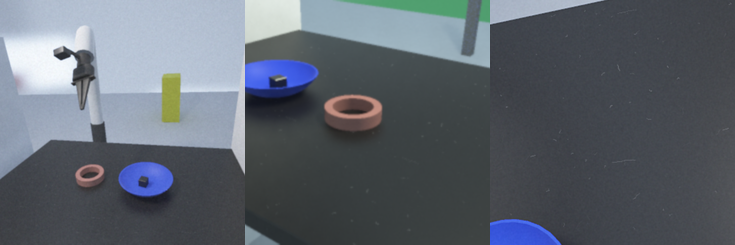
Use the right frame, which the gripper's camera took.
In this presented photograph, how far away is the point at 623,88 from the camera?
1.840 feet

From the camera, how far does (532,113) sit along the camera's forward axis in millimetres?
591

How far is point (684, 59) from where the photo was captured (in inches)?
21.71

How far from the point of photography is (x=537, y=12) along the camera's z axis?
183.8 centimetres

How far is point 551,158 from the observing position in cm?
54.3

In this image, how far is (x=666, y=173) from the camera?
479 millimetres

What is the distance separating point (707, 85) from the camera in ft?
1.702
